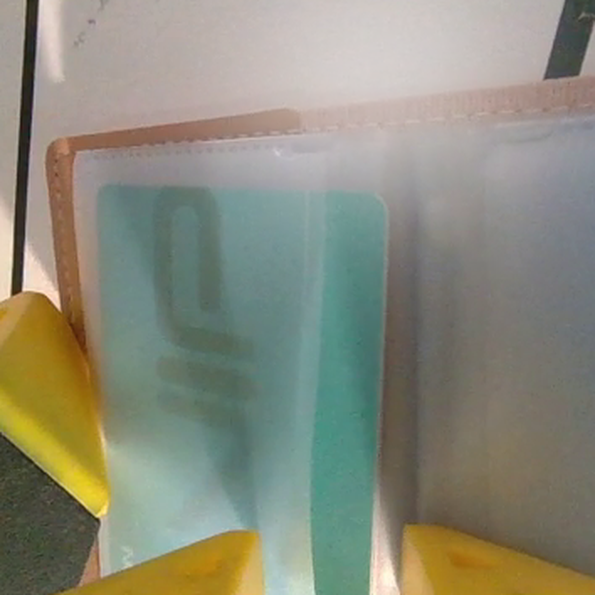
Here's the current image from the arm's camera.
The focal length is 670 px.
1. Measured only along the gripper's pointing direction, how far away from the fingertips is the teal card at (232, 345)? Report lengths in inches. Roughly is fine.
1 inch
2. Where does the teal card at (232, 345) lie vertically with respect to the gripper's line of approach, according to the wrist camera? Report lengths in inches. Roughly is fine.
Up 1 inch
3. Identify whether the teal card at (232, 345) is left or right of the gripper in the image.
Left
